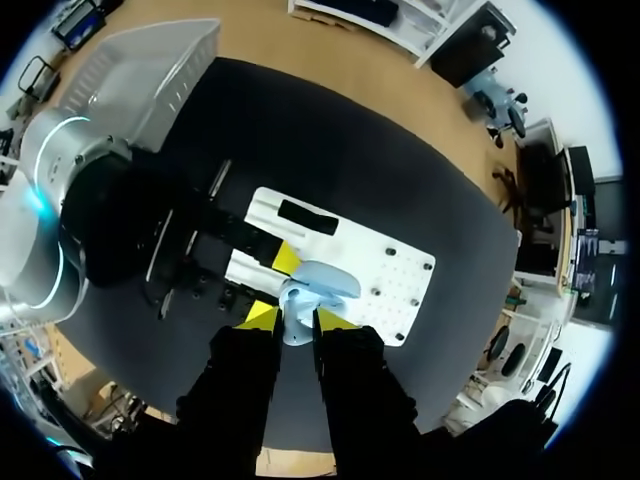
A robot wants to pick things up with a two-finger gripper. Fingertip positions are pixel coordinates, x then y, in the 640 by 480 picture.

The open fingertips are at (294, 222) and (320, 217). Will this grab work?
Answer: No

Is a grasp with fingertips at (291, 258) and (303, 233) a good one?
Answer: No

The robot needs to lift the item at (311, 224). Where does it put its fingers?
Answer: [[298, 234], [311, 202]]

